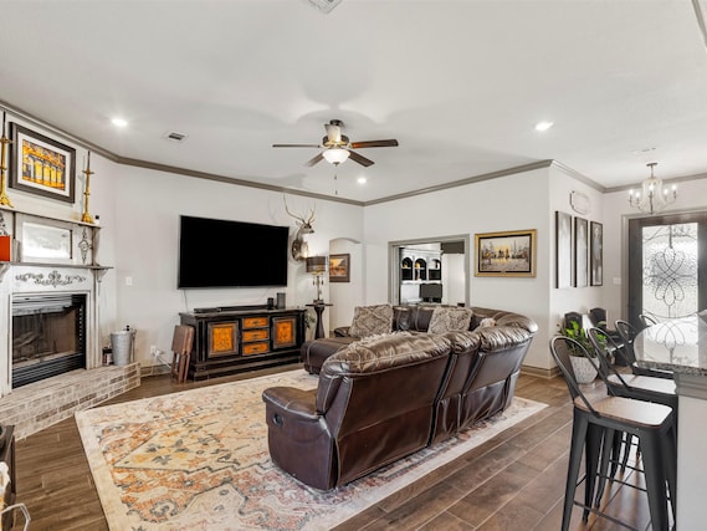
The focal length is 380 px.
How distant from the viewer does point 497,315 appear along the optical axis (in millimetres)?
5049

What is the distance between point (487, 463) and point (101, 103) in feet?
14.4

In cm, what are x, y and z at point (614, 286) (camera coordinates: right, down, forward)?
(429, 35, 633)

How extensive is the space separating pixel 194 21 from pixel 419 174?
13.1 feet

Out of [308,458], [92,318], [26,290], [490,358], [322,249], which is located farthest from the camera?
[322,249]

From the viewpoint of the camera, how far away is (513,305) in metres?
5.39

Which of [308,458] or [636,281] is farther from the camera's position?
[636,281]

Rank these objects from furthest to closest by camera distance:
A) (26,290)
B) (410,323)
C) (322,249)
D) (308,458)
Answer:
(322,249), (410,323), (26,290), (308,458)

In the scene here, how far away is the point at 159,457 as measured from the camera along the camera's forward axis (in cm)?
282

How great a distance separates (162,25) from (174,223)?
3.45m

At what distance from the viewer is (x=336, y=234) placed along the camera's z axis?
24.3ft

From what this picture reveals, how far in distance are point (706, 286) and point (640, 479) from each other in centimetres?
443

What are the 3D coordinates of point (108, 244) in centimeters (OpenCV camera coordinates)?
(-306, -26, 471)

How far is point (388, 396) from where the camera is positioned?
7.68 feet

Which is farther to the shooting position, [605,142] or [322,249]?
[322,249]

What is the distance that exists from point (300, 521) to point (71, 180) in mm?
4223

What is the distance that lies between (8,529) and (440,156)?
4900mm

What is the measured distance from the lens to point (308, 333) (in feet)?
22.7

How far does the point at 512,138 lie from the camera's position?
168 inches

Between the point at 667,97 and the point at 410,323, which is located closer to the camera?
the point at 667,97

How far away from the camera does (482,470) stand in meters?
2.68

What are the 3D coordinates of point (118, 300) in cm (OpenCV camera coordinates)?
(-304, 45, 488)

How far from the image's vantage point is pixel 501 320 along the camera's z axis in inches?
181
